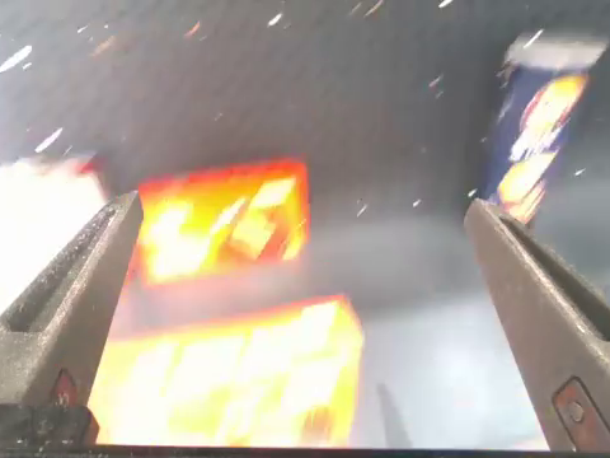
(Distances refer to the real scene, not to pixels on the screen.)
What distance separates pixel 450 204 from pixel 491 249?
458mm

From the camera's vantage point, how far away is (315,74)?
1.329 feet

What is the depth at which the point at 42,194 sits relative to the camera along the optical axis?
13.36 inches

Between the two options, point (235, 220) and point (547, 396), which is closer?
point (547, 396)

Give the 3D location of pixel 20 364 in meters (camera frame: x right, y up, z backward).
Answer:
(-0.045, -0.021, -0.062)

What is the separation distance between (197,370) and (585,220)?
50.5cm

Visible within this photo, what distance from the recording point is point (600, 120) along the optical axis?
21.48 inches

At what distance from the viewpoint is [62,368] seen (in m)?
0.070

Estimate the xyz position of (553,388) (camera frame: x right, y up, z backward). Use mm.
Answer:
(47, -30, -84)

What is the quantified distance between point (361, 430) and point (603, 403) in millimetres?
272

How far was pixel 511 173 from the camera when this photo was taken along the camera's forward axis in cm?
42.8

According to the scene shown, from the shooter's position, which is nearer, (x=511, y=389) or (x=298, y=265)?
(x=511, y=389)

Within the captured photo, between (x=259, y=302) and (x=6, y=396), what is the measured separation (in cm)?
36.0

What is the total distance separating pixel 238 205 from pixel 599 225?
1.400ft

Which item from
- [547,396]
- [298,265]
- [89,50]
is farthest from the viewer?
[298,265]

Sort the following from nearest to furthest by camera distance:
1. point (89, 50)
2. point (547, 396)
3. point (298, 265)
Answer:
1. point (547, 396)
2. point (89, 50)
3. point (298, 265)

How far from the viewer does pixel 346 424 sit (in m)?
0.312

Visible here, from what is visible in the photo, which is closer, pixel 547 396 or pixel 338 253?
pixel 547 396

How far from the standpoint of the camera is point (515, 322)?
9.7cm

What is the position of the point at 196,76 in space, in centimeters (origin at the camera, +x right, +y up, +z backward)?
(-9.8, 13.5, -37.2)

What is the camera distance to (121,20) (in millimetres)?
328

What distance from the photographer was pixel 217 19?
13.76 inches

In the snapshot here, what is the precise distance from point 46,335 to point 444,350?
358 mm
